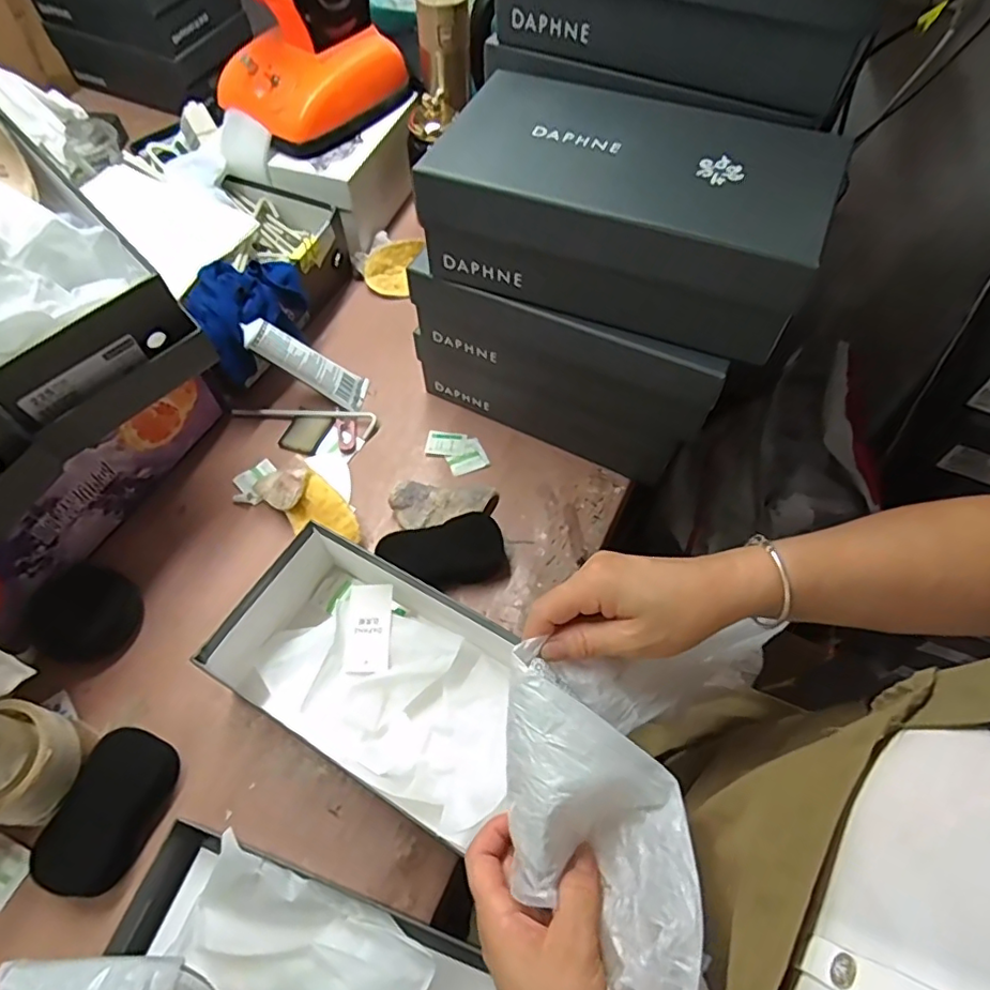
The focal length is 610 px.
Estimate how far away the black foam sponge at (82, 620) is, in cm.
59.7
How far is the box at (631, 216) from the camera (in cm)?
49.8
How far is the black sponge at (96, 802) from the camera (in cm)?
50.3
